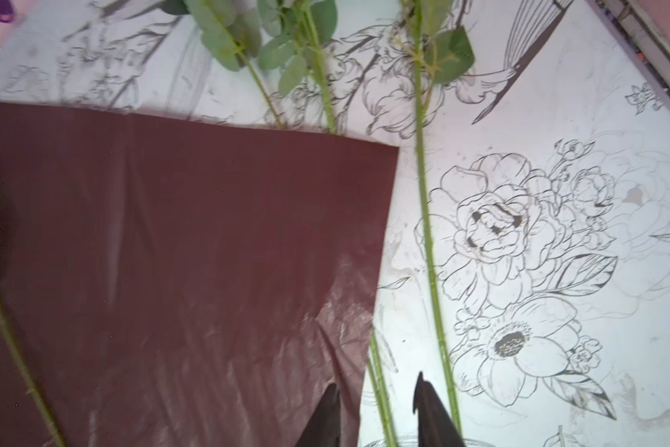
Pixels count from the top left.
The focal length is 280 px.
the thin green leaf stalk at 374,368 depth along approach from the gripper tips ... 9.7 centimeters
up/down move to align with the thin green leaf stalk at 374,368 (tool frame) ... 10.1 centimeters down
